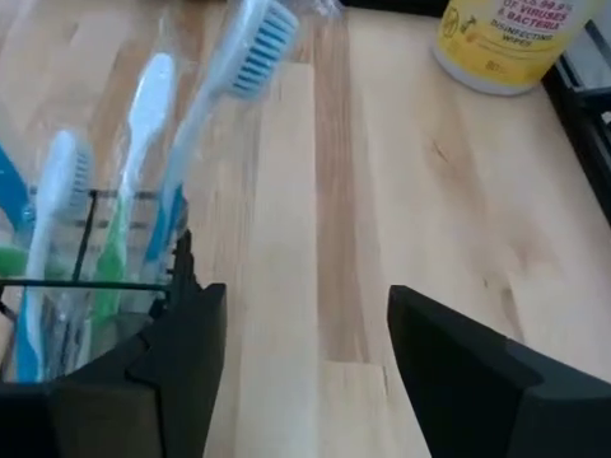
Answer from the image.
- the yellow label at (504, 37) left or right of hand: right
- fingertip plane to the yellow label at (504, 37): 0.276 metres
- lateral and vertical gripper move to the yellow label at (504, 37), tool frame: right by 0.183 metres, up by 0.087 metres
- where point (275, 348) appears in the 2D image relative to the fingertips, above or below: below
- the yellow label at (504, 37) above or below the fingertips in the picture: above
